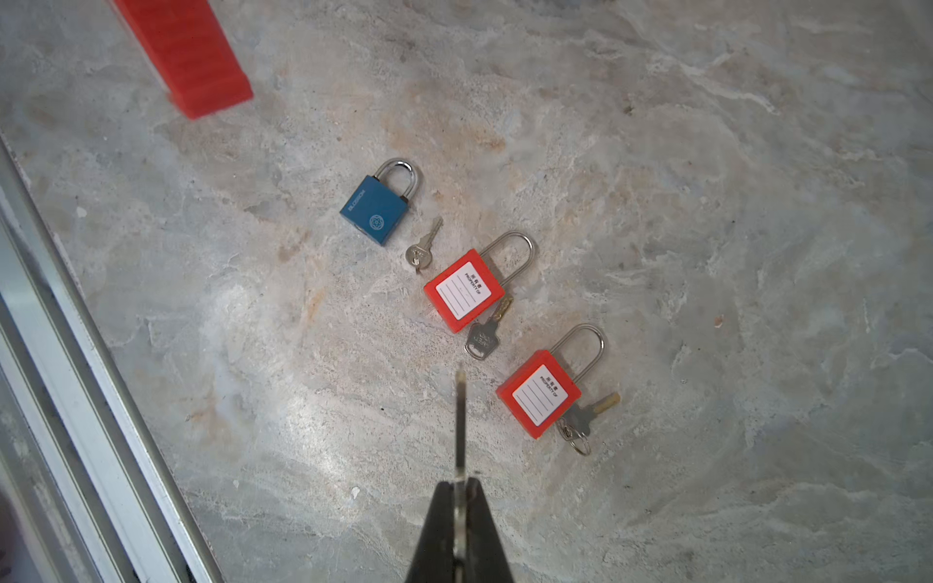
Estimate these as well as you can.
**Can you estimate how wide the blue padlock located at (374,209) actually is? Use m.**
0.038 metres

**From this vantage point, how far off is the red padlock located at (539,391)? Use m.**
0.229 metres

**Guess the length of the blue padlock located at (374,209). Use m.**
0.064 metres

